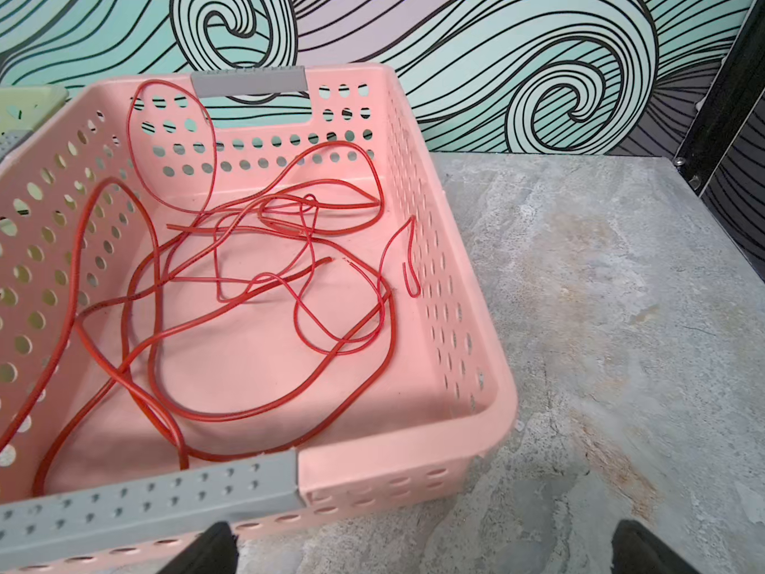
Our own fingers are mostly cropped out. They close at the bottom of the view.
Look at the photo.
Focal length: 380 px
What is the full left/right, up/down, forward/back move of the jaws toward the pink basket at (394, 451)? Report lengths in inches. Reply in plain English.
The fingertips will meet the pink basket at (394, 451) after a gripper-frame move of 0.3 inches left, 0.3 inches up and 0.9 inches forward.
